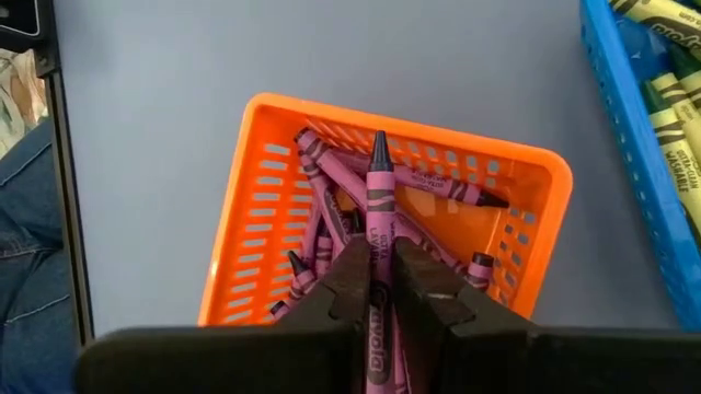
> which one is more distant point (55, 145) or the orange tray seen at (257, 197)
point (55, 145)
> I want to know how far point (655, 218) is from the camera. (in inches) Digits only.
4.0
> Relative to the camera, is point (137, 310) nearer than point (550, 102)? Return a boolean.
False
